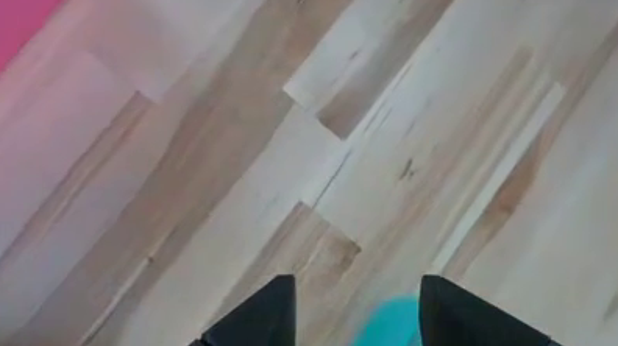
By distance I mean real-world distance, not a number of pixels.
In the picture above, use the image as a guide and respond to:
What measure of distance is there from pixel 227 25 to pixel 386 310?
0.17 meters

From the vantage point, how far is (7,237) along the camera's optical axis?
24.4 cm

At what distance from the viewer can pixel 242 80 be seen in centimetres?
27.0

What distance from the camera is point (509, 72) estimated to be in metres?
0.30

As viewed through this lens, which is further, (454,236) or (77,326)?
(454,236)

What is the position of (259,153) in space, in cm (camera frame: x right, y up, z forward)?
(-2.6, 1.0, 26.8)

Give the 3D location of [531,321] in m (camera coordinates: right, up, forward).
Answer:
(0.131, -0.088, 0.288)

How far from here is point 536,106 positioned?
29.9cm

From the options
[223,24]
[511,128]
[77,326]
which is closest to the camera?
[77,326]

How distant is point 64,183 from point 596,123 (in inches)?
11.92

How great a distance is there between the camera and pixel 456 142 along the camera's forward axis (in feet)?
0.95

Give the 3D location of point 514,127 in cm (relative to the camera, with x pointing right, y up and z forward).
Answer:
(12.0, 2.7, 29.6)

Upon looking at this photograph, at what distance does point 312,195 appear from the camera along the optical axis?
272mm

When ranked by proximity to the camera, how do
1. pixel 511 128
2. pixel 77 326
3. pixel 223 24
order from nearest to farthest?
pixel 77 326
pixel 223 24
pixel 511 128

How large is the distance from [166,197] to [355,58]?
0.12 meters

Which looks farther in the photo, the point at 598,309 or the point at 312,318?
the point at 598,309

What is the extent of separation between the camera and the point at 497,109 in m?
0.29

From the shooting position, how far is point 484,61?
0.969 feet

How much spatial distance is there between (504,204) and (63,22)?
0.26 m

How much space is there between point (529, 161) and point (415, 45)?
0.313 ft

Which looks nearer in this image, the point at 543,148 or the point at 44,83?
the point at 44,83

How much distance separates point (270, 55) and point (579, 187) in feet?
0.65

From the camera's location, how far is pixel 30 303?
243 mm
